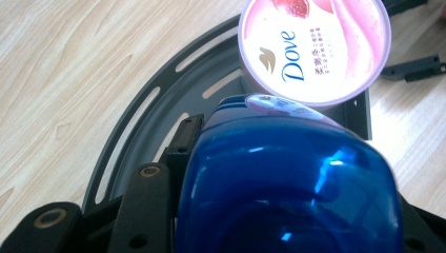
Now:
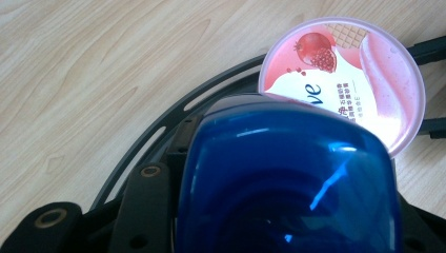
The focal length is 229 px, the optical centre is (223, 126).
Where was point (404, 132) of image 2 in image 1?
[371, 68]
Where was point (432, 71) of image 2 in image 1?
[412, 19]
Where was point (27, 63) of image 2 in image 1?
[27, 40]
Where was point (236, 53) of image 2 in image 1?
[222, 15]
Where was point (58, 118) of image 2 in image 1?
[61, 89]
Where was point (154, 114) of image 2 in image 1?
[149, 79]
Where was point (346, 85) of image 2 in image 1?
[318, 29]
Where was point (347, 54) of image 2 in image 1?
[319, 1]
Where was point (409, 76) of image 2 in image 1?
[377, 16]
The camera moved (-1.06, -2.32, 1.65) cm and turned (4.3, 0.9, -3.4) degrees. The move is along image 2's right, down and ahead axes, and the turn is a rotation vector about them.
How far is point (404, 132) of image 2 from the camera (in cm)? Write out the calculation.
Same point in image 1: (371, 68)
Lens distortion: small
Corrected for the turn = (371, 68) rotated by (-4.3, -0.9, 3.4) degrees = (366, 95)
Parallax in x = 366 - 404 = -38 px
Pixels from centre = 366 - 223 = 143 px
Depth = (focal length × move right - pixels from centre × move ahead) / parallax = (229 × (-1.06) - 143 × 1.65) / (-38) = (-242.74 - 235.95) / (-38) = -478.69 / (-38) = 12.6 cm
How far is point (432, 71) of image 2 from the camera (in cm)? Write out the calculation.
Same point in image 1: (412, 19)
Lens distortion: small
Corrected for the turn = (412, 19) rotated by (-4.3, -0.9, 3.4) degrees = (406, 51)
Parallax in x = 406 - 432 = -26 px
Pixels from centre = 406 - 223 = 183 px
Depth = (focal length × move right - pixels from centre × move ahead) / parallax = (229 × (-1.06) - 183 × 1.65) / (-26) = (-242.74 - 301.95) / (-26) = -544.69 / (-26) = 20.9 cm
